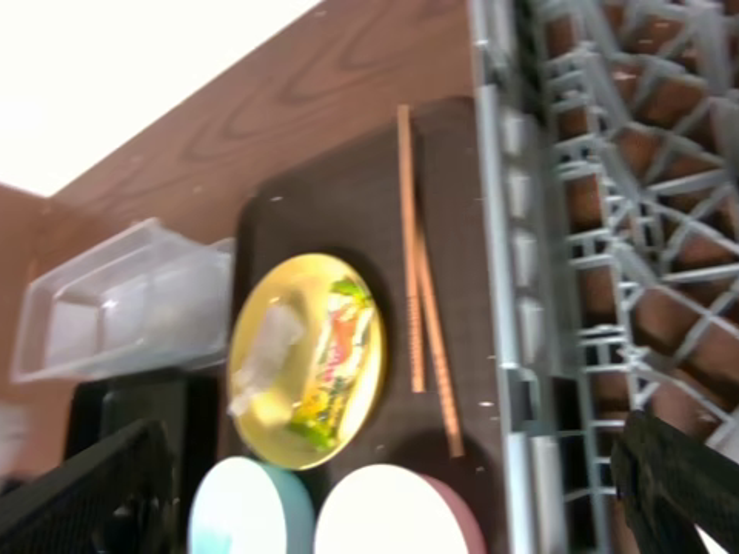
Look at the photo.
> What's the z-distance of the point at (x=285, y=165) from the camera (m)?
Maybe 0.546 m.
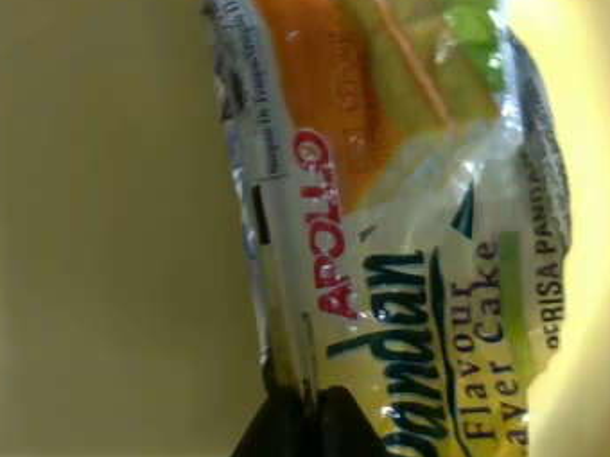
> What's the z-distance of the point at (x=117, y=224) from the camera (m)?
Maybe 0.105 m.
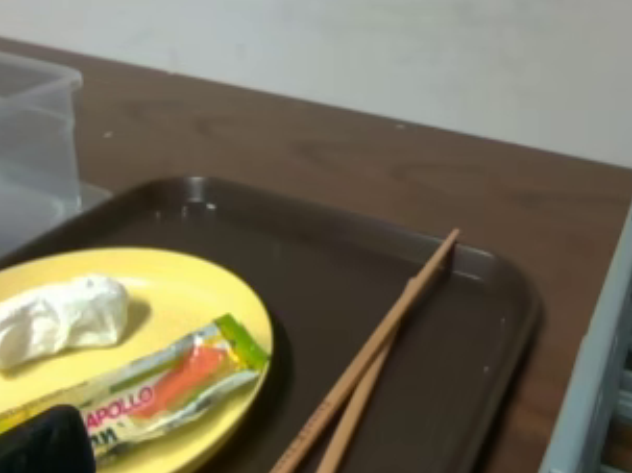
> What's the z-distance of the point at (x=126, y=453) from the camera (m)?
Maybe 0.307 m.
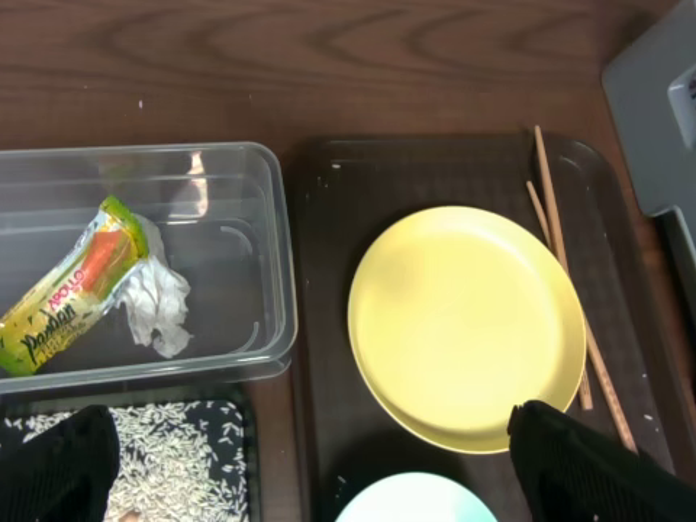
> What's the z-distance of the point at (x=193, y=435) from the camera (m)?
Maybe 0.314 m.
